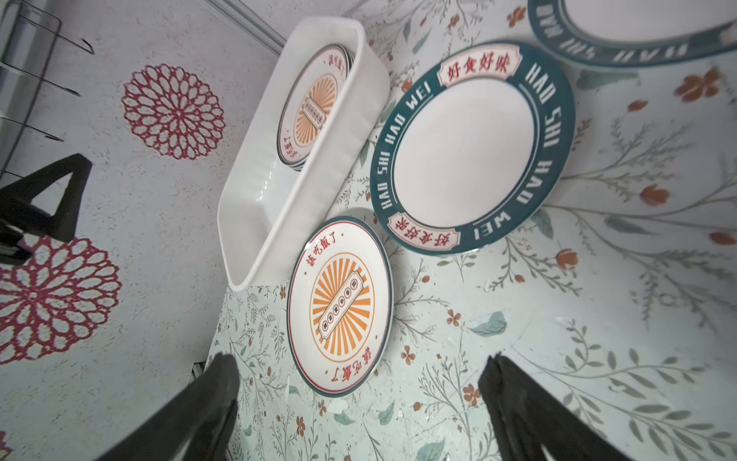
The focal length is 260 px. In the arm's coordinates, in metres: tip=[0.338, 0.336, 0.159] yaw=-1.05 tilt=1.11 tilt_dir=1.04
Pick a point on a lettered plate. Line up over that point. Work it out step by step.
Lettered plate: at (472, 151)
Where the gripper would land: (496, 358)
Error right in the picture ~ 0.017 m (as if seen from straight overhead; perspective puts the point's pixel left of the landing spot)
Error up in the picture ~ 0.152 m
Picture right, in the arm's axes = (cos(yaw), sin(yaw)) = (cos(-1.05), sin(-1.05)) = (0.498, -0.867)
Picture up, in the arm's axes = (-sin(yaw), cos(yaw)) = (0.867, 0.498)
Move = error right * picture right + error up * picture up = 0.017 * (0.498, -0.867) + 0.152 * (0.867, 0.498) = (0.140, 0.061) m
New position = tip + move = (0.338, 0.336) + (0.140, 0.061) = (0.478, 0.397) m
Distance to move = sqrt(0.140**2 + 0.061**2) = 0.153 m
Lined up already (within 0.02 m)? 0.153 >= 0.02, so no
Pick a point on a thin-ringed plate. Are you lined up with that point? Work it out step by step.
Thin-ringed plate: at (595, 32)
Where the gripper would land: (496, 358)
Error right in the picture ~ 0.112 m
Error up in the picture ~ 0.188 m
Picture right, in the arm's axes = (cos(yaw), sin(yaw)) = (cos(-1.05), sin(-1.05)) = (0.498, -0.867)
Picture up, in the arm's axes = (-sin(yaw), cos(yaw)) = (0.867, 0.498)
Move = error right * picture right + error up * picture up = 0.112 * (0.498, -0.867) + 0.188 * (0.867, 0.498) = (0.219, -0.003) m
New position = tip + move = (0.338, 0.336) + (0.219, -0.003) = (0.557, 0.333) m
Distance to move = sqrt(0.219**2 + (-0.003)**2) = 0.219 m
Lined up (within 0.02 m)? 0.219 >= 0.02, so no
